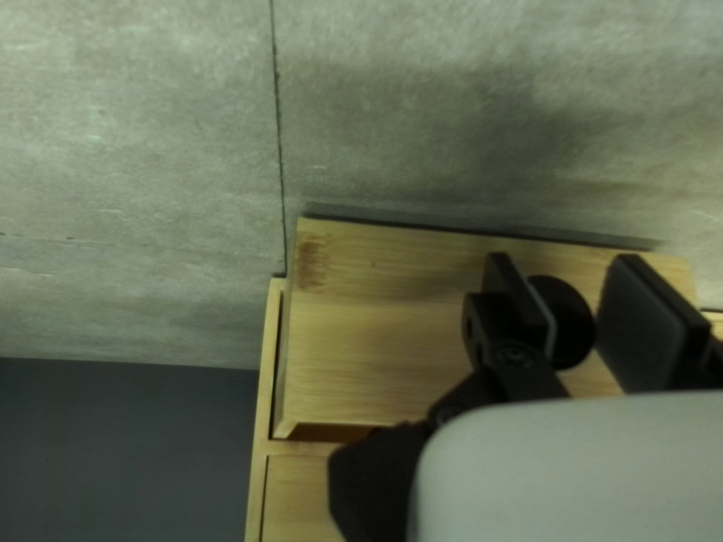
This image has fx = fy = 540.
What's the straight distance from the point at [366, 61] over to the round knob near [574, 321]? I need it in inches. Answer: roughly 3.8in
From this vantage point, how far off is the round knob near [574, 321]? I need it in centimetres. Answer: roughly 16.2cm
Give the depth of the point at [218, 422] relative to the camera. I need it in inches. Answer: roughly 20.8in
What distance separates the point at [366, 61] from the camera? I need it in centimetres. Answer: roughly 12.9cm
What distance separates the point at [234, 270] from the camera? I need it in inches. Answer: roughly 10.4in
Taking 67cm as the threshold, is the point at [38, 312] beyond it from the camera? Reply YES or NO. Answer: NO
